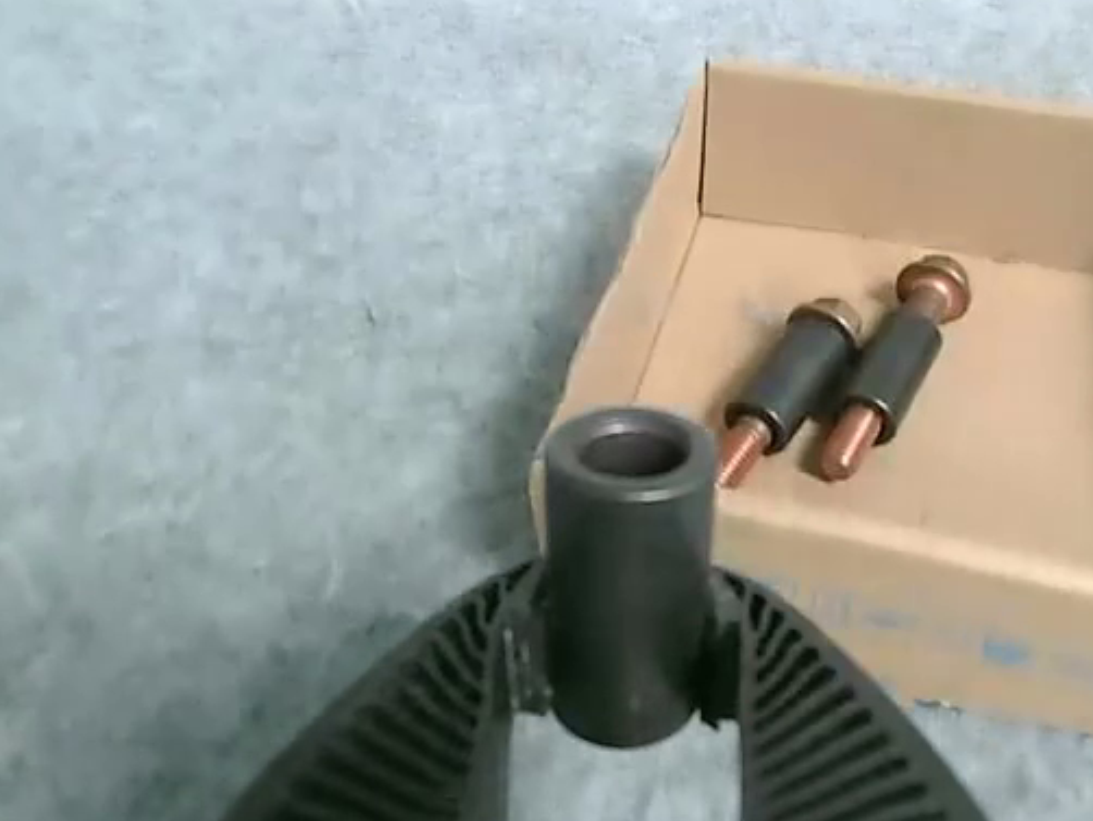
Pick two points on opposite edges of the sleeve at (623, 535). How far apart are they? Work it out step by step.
Real size ~ 4.1 cm
Opposite edges: (623, 406), (623, 748)
Apparent size = 748 - 406 = 342 px
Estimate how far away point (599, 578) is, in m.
0.11
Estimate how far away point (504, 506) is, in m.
0.23
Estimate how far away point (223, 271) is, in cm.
28.6
